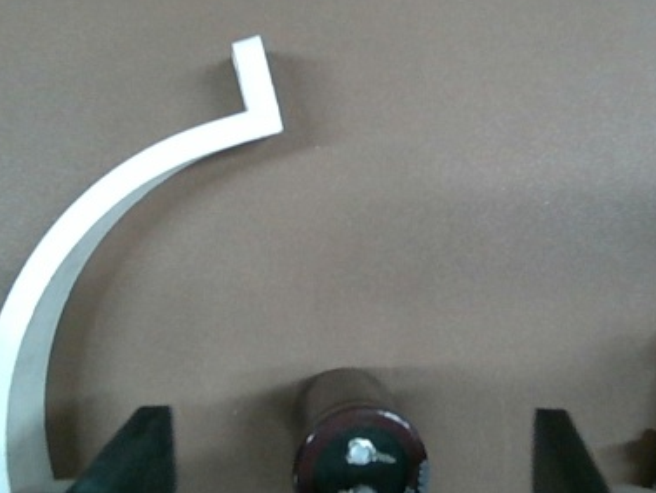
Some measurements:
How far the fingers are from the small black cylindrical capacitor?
0.019 meters
